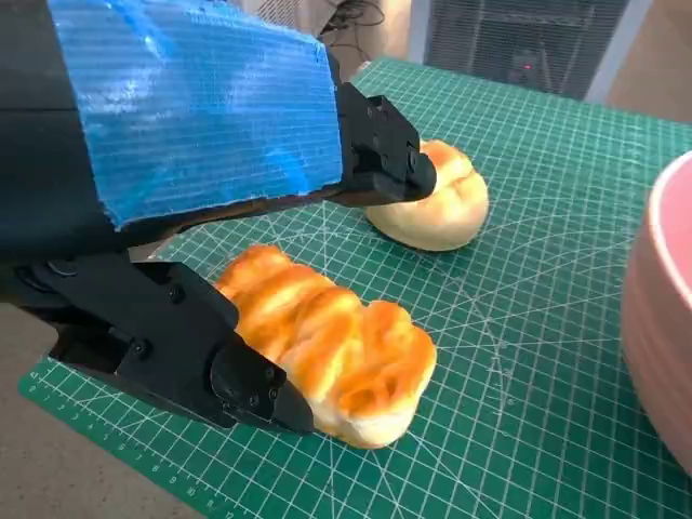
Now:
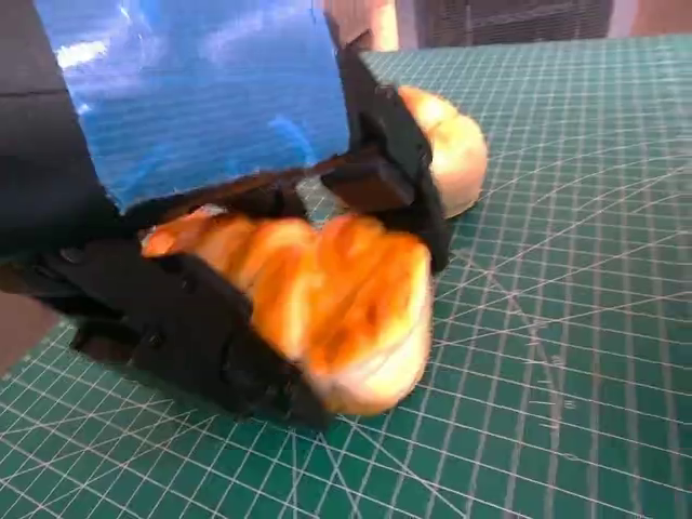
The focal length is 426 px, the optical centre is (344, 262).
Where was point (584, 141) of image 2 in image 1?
[559, 202]
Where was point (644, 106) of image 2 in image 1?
[608, 181]
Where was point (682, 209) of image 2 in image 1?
[611, 277]
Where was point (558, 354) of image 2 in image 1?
[509, 367]
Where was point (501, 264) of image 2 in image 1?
[482, 295]
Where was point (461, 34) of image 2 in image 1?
[470, 23]
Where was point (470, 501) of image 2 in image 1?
[442, 452]
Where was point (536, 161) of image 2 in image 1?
[521, 213]
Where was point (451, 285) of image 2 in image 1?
[446, 305]
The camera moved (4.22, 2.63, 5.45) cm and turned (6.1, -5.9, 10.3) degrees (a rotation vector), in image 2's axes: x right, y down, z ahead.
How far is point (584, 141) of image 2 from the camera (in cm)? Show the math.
In image 1: (559, 202)
Lens distortion: small
Corrected for the turn = (559, 202) rotated by (-6.1, 5.9, -10.3) degrees = (602, 202)
Parallax in y = 202 - 141 = 61 px
Pixels from centre = 202 - 262 = -60 px
Depth = (focal length * move down - pixels from centre * move ahead) / parallax = (426 * 2.63 - (-60) * 5.45) / 61 = (1120.38 - (-327)) / 61 = 1447.38 / 61 = 23.7 cm
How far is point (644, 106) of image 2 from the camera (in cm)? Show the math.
In image 1: (608, 181)
Lens distortion: small
Corrected for the turn = (608, 181) rotated by (-6.1, 5.9, -10.3) degrees = (650, 171)
Parallax in y = 171 - 106 = 65 px
Pixels from centre = 171 - 262 = -91 px
Depth = (focal length * move down - pixels from centre * move ahead) / parallax = (426 * 2.63 - (-91) * 5.45) / 65 = (1120.38 - (-495.95)) / 65 = 1616.33 / 65 = 24.9 cm
